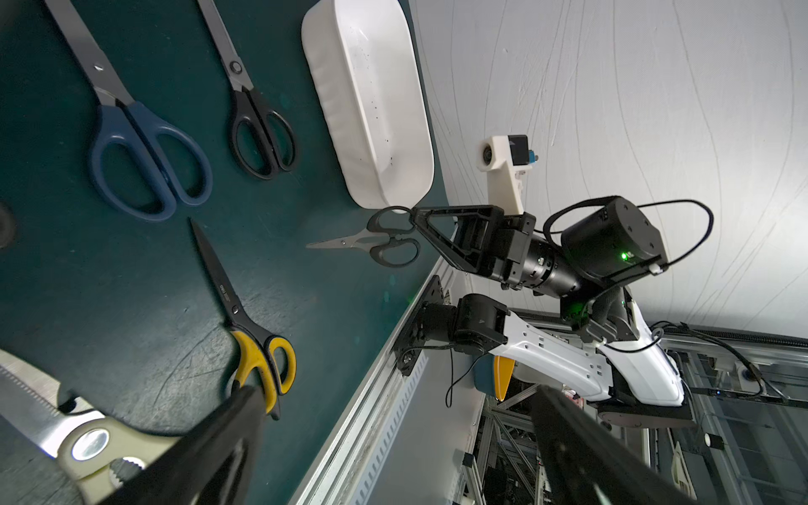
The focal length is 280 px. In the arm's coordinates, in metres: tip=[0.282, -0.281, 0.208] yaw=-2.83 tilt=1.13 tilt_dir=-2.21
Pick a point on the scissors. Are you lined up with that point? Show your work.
Scissors: at (253, 114)
Spot straight below the gripper: (152, 335)
Gap right in the picture ≈ 0.058 m
Gap up in the picture ≈ 0.170 m
Picture right, in the arm's axes = (cos(yaw), sin(yaw)) = (cos(-2.83), sin(-2.83)) = (-0.952, -0.307)
Picture up, in the arm's axes = (-sin(yaw), cos(yaw)) = (0.307, -0.952)
Move = gap right × picture right + gap up × picture up = 0.058 × (-0.952, -0.307) + 0.170 × (0.307, -0.952) = (-0.003, -0.180) m
Goal = tip + move = (0.282, -0.281) + (-0.003, -0.180) = (0.279, -0.461) m
Distance to move = √((-0.003)² + (-0.180)²) = 0.180 m
Lined up (within 0.02 m)? 0.180 ≥ 0.02, so no
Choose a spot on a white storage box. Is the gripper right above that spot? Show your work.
White storage box: at (357, 44)
Spot straight below the gripper: (152, 335)
Gap right in the picture ≈ 0.203 m
Gap up in the picture ≈ 0.331 m
Picture right, in the arm's axes = (cos(yaw), sin(yaw)) = (cos(-2.83), sin(-2.83)) = (-0.952, -0.307)
Picture up, in the arm's axes = (-sin(yaw), cos(yaw)) = (0.307, -0.952)
Move = gap right × picture right + gap up × picture up = 0.203 × (-0.952, -0.307) + 0.331 × (0.307, -0.952) = (-0.092, -0.377) m
Goal = tip + move = (0.282, -0.281) + (-0.092, -0.377) = (0.190, -0.658) m
Distance to move = √((-0.092)² + (-0.377)²) = 0.388 m
Lined up (within 0.02 m)? 0.388 ≥ 0.02, so no
